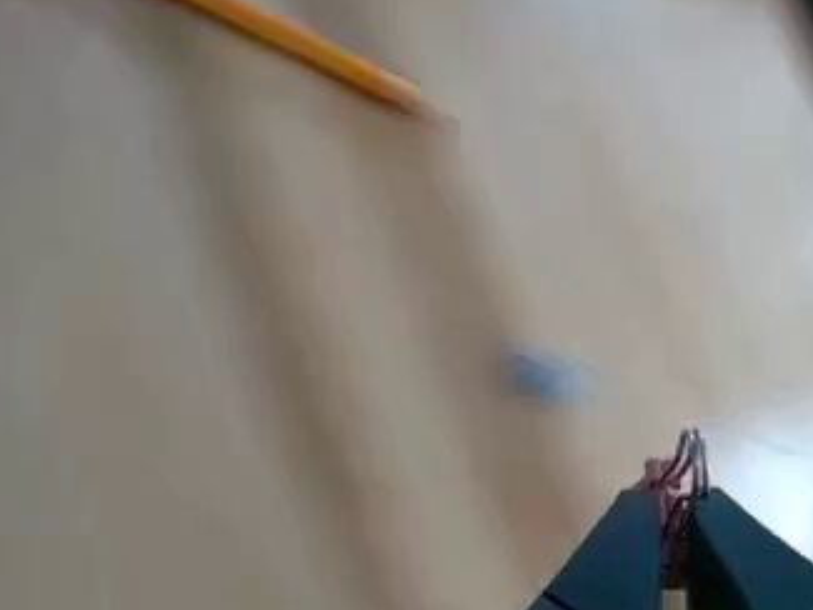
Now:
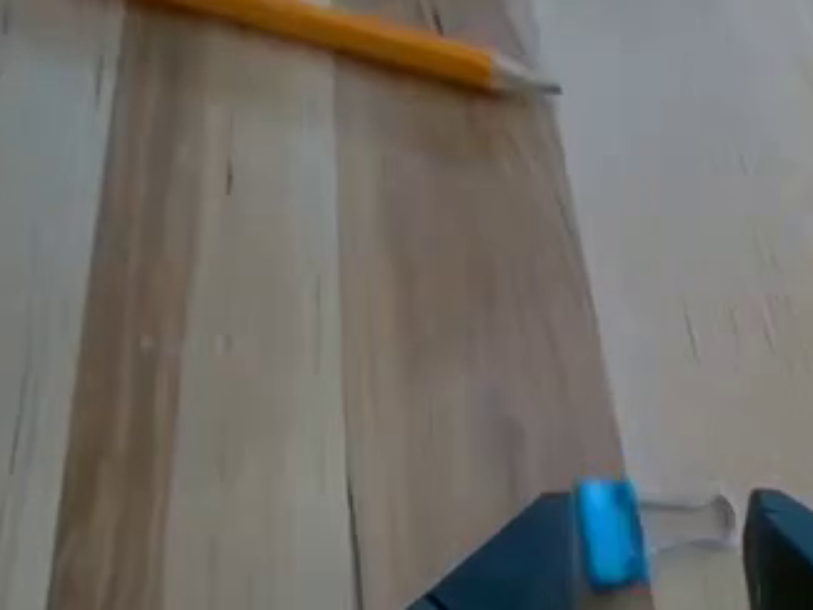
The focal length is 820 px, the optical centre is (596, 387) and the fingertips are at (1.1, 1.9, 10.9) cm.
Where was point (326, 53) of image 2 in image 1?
[295, 61]
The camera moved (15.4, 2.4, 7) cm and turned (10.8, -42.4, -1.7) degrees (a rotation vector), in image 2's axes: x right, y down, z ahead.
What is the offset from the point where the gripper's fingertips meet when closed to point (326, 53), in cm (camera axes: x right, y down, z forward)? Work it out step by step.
In image 1: (295, 61)
Lens distortion: small
With the camera's turn undone = (295, 61) rotated by (-10.8, 42.4, 1.7) degrees = (940, 232)
Shift in x = 940 - 326 = 614 px
Pixels from centre = 940 - 596 = 344 px
Depth = (focal length * move right - pixels from centre * move ahead) / shift = (820 * 15.4 - 344 * 7) / 614 = (12628 - 2408) / 614 = 10220 / 614 = 16.6 cm
Right of the camera = (x - centre x) * depth / focal length = (326 - 596) * 16.6 / 820 = -5.5 cm
Down from the camera = (y - centre y) * depth / focal length = (53 - 387) * 16.6 / 820 = -6.8 cm
From the fingertips = (right, down, depth) - fingertips = (-5.5, -6.8, 16.6) - (1.1, 1.9, 10.9) = (-6.6, -8.7, 5.7) cm
Between the fingers? no
